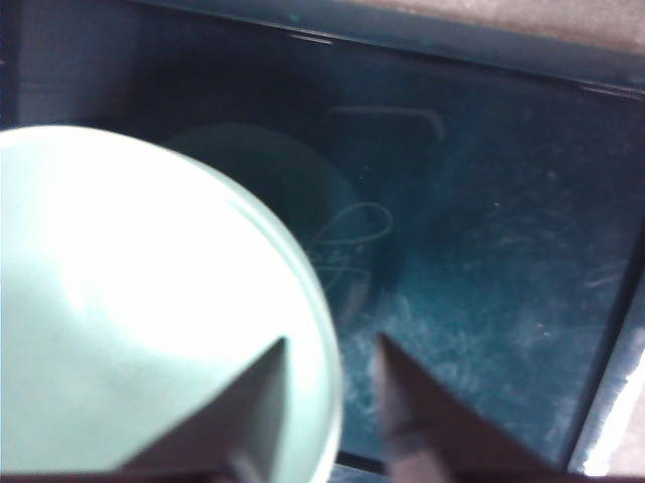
Q1. I'd like the distance from the camera to the spot at pixel [468, 295]. [cm] Digits only.
A1. 14.9

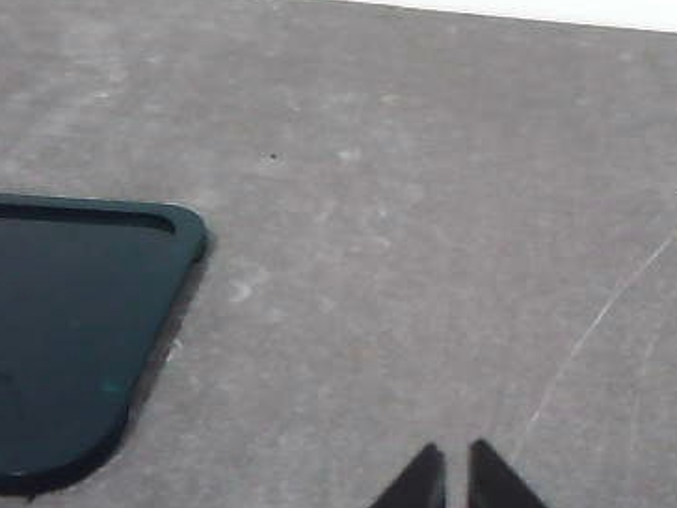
Q2. I'd like the distance from the camera to the spot at pixel [434, 226]. [cm] Digits only.
A2. 40.3

